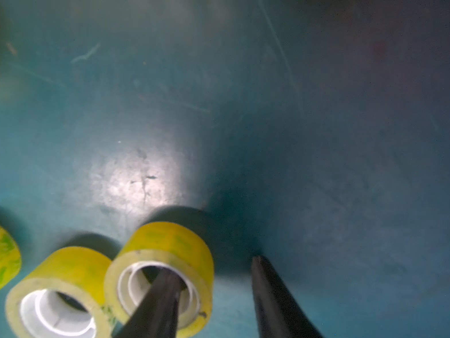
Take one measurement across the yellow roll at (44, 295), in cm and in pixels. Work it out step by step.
Physical span ≈ 4.5 cm
Endpoints: (7, 295), (103, 295)
Span in the image = 103 - 7 = 96 px
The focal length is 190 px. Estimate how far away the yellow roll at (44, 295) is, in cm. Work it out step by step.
Depth = focal length * physical span / span in the image = 190 * 4.5 / 96 = 8.9 cm
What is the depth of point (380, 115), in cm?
7.6
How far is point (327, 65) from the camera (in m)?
0.07
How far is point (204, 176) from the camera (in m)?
0.09
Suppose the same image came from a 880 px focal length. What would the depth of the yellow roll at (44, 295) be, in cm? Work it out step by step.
Depth = focal length * physical span / span in the image = 880 * 4.5 / 96 = 41.2 cm
